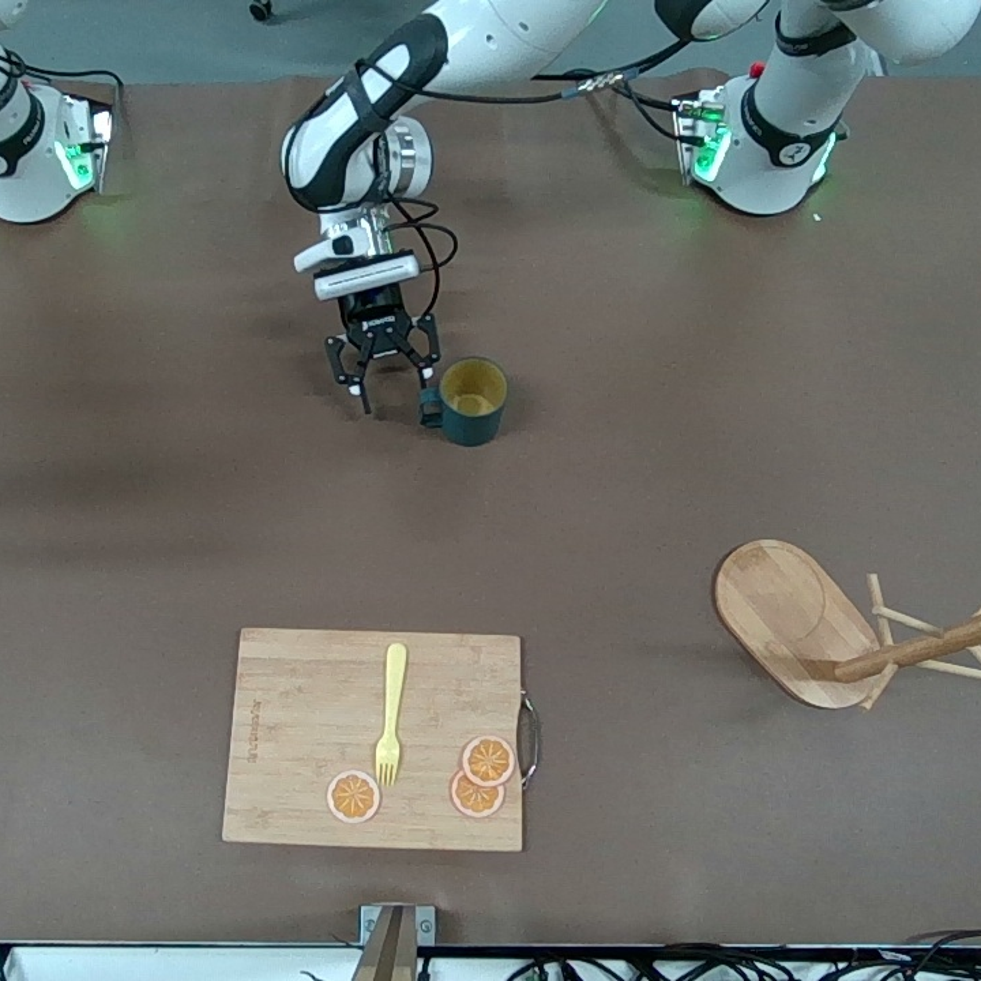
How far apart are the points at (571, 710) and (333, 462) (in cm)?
42.1
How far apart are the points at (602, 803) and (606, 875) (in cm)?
7.4
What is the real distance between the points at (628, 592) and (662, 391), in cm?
27.9
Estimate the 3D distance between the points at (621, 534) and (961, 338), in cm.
54.9
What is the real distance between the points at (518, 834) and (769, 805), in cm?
28.2
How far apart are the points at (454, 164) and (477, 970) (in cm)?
104.4
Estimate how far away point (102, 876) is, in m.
0.985
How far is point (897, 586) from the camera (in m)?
1.080
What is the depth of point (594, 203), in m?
1.288
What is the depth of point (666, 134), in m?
1.316
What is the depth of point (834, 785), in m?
1.002
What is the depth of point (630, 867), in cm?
97.6
